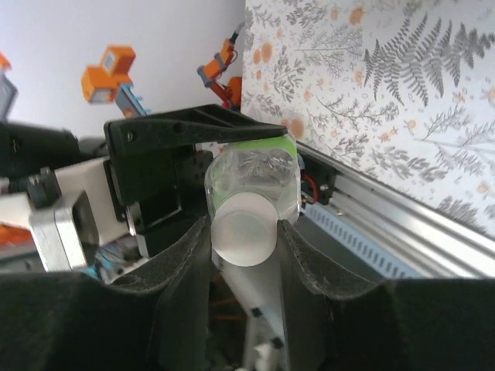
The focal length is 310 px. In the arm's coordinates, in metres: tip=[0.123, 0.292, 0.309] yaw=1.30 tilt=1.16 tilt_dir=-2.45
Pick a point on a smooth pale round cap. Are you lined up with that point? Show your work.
Smooth pale round cap: pixel (244, 220)
Spot straight below the gripper: right of the picture
Gap right in the picture ≈ 0.012 m (as if seen from straight overhead; perspective puts the point's pixel left of the landing spot)
Gap up in the picture ≈ 0.008 m
Picture right, in the arm's axes = (cos(yaw), sin(yaw)) = (cos(1.30), sin(1.30)) = (0.267, 0.964)
Picture up, in the arm's axes = (-sin(yaw), cos(yaw)) = (-0.964, 0.267)
Move = gap right · picture right + gap up · picture up = 0.012 · (0.267, 0.964) + 0.008 · (-0.964, 0.267) = (-0.005, 0.014) m
Goal = tip + move = (0.123, 0.292) + (-0.005, 0.014) = (0.118, 0.306) m
Distance to move = √((-0.005)² + 0.014²) = 0.015 m
Lined up (within 0.02 m)? 0.015 < 0.02, so yes
